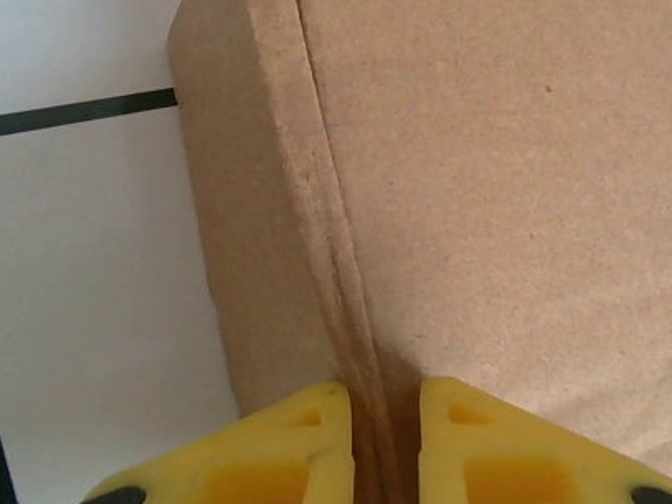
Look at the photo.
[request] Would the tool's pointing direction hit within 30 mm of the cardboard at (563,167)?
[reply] Nope.
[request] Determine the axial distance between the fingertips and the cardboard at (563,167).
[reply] Close to 45 mm.
